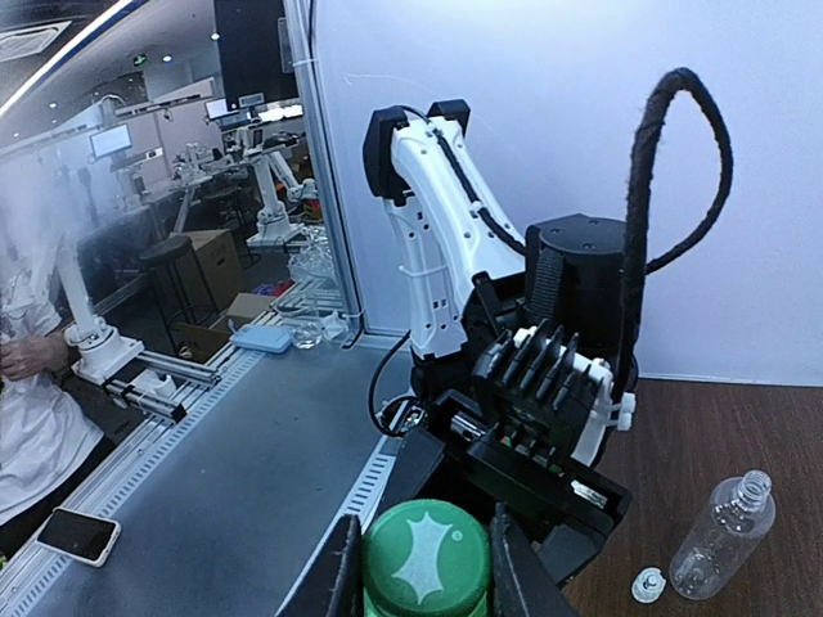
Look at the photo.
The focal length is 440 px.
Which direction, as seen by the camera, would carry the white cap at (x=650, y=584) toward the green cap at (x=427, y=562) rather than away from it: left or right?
left

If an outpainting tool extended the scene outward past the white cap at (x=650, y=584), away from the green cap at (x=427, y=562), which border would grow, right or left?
right

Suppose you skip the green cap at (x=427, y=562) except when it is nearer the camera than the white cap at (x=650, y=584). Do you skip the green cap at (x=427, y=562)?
no

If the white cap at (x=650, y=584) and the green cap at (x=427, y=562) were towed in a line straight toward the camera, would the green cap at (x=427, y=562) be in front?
yes

